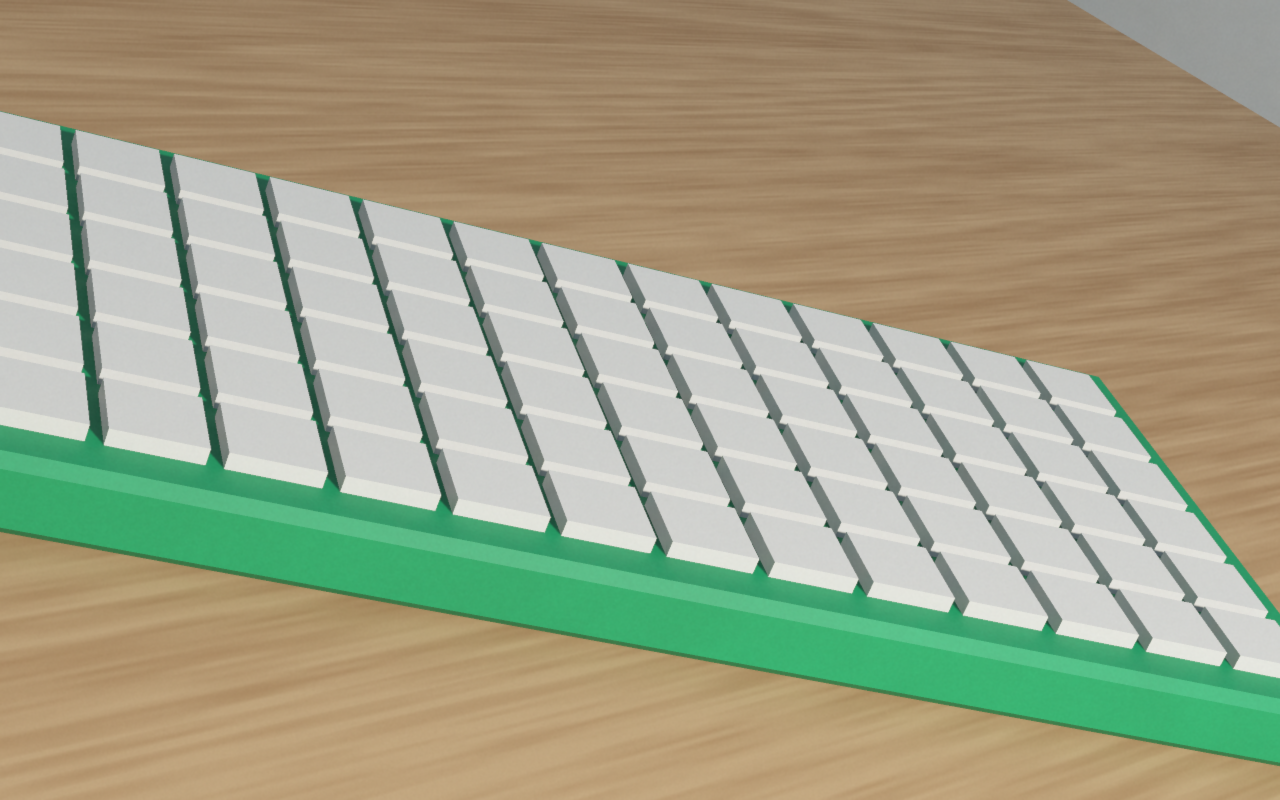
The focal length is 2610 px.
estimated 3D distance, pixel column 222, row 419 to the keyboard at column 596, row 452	2.7 inches
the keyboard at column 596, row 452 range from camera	17.8 inches
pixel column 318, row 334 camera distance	17.8 inches
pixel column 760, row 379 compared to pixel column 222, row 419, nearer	pixel column 222, row 419
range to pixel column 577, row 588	16.6 inches
